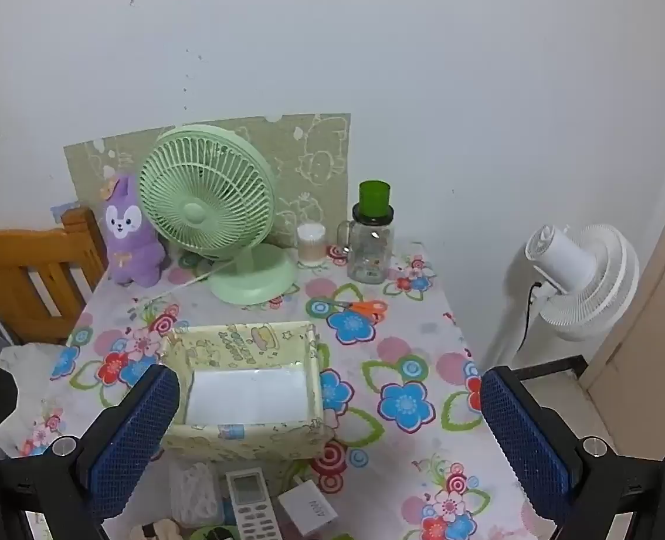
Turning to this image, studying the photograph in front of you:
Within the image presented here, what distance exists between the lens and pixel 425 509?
0.347 metres

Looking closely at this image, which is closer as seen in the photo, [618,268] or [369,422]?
[369,422]

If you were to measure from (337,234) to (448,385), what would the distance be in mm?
410

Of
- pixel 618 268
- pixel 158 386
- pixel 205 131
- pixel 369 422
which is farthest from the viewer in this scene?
pixel 618 268

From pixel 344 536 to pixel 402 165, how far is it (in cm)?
64.3

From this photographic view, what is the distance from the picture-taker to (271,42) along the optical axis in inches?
20.70

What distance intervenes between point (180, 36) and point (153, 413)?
0.638 meters

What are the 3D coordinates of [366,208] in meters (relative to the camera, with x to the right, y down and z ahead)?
(0.056, -0.102, 0.595)

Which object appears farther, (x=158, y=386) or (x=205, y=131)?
(x=205, y=131)

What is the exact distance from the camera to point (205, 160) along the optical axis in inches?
16.86

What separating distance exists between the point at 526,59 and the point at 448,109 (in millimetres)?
213

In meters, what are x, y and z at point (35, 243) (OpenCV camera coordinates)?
(-0.714, -0.062, 0.650)

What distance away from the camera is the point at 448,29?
20.77 inches

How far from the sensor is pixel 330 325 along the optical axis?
0.593 m

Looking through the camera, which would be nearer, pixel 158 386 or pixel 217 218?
pixel 158 386

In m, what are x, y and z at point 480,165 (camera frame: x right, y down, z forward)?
(0.318, -0.223, 0.706)

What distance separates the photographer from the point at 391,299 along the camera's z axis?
2.108ft

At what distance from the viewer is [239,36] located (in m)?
0.511

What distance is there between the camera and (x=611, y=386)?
1.060 m

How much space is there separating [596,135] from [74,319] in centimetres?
144.9

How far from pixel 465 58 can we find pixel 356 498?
2.404 feet

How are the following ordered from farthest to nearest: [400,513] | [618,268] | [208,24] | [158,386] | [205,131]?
[618,268] > [208,24] > [205,131] > [400,513] > [158,386]

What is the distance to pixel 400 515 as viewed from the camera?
34.4 cm
